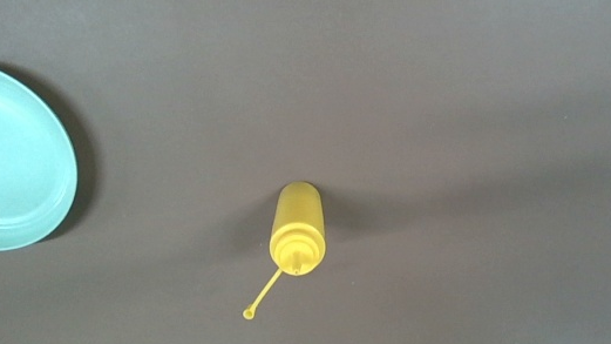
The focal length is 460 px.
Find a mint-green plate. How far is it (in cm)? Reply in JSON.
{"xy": [26, 164], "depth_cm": 47.8}
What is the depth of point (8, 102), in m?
0.457
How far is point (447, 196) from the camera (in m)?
0.535
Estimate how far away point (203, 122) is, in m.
0.487
